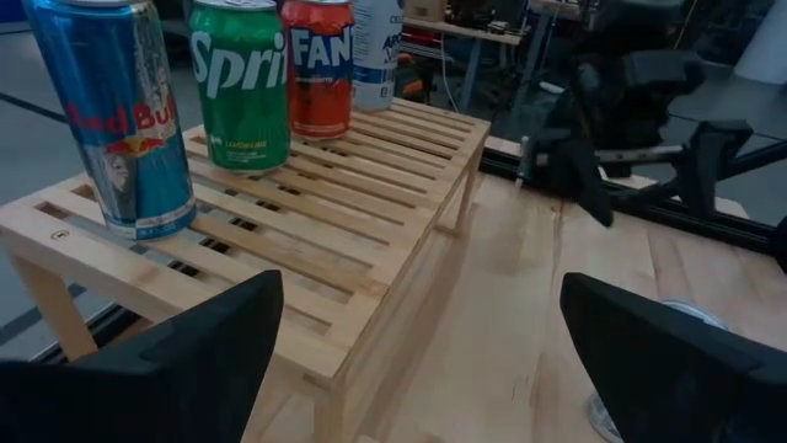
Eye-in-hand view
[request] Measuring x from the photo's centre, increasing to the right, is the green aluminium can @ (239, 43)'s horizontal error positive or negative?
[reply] negative
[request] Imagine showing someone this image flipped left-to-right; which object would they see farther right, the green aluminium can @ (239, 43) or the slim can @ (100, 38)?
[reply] the slim can
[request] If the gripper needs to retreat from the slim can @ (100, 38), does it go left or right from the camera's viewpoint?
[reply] right
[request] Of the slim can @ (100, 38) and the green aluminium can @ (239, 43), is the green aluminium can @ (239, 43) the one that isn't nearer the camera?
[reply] yes
